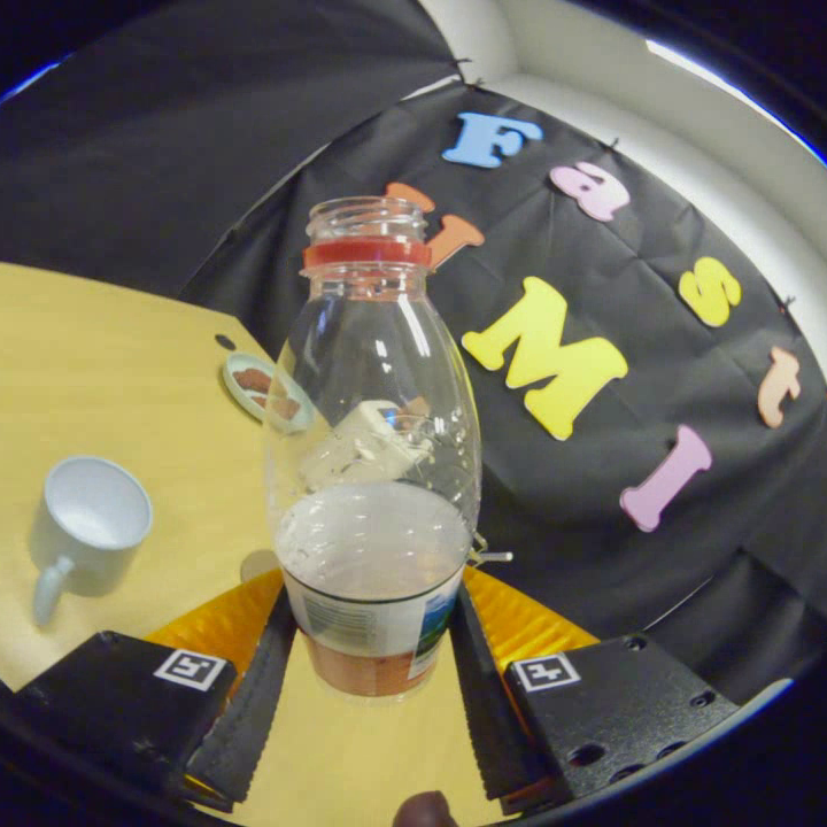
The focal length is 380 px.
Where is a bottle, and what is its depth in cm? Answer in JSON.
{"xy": [369, 403], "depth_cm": 8.4}
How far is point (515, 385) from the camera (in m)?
0.80
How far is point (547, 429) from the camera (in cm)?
78.2
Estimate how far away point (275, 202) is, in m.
0.97
